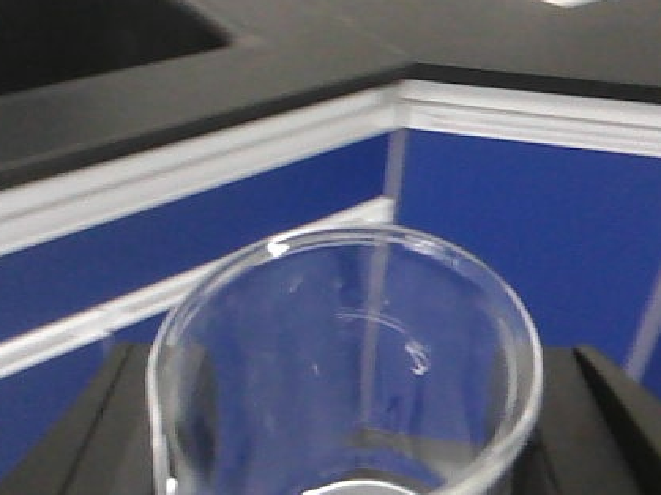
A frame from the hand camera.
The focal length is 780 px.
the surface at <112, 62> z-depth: 119 cm
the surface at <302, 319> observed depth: 13 cm
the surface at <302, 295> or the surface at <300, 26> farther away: the surface at <300, 26>
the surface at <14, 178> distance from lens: 67 cm
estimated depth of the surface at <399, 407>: 13 cm
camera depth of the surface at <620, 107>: 84 cm
